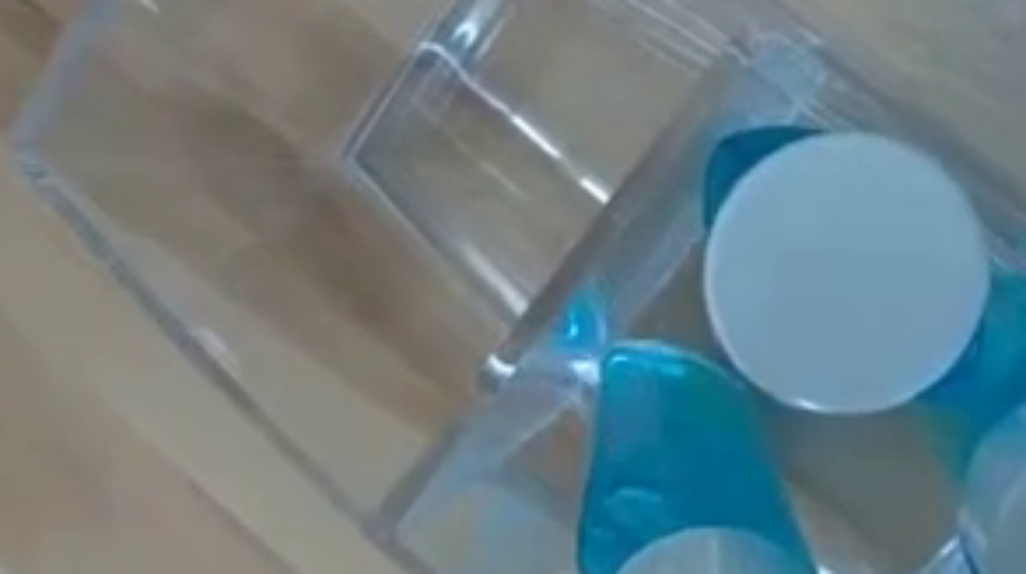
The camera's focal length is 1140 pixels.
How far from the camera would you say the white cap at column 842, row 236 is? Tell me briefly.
Roughly 0.120 m from the viewpoint.
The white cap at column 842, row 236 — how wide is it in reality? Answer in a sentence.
I'd estimate 0.029 m.
